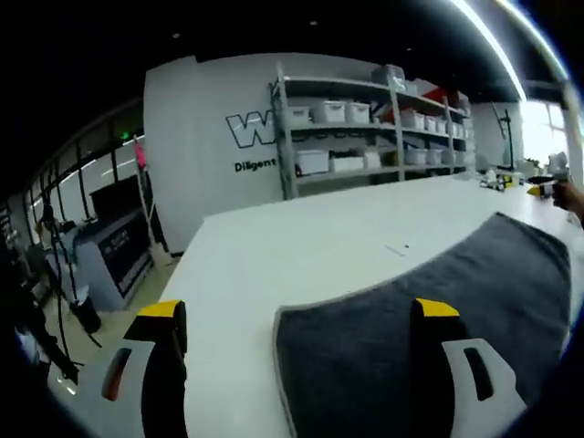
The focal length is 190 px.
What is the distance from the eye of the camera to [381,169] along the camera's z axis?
2218mm

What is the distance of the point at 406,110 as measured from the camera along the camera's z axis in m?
2.690

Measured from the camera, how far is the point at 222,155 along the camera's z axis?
2180mm

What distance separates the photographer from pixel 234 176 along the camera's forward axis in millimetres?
2290

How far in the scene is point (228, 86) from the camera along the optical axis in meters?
1.957

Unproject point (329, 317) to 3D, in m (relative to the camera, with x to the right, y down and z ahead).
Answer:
(0.043, 0.121, 0.213)

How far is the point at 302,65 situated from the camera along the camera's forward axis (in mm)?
2113

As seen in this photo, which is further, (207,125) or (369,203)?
(207,125)

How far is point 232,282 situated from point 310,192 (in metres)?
2.310

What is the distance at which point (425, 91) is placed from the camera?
272.2 cm

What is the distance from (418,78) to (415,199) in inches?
157.91

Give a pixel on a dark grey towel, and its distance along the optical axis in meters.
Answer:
(372, 342), 0.161 meters

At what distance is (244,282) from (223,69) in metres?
2.712

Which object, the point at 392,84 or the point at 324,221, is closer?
the point at 324,221

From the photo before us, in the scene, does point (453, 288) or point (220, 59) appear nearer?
point (453, 288)

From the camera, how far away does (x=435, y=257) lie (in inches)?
11.04

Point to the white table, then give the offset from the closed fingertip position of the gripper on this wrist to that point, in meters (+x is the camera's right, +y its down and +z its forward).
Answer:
[301,246], offset (0.016, 0.012, 0.295)

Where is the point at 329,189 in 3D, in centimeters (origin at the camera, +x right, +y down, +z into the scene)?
(47.7, -39.6, 262.1)

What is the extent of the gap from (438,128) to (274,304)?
3.594 metres
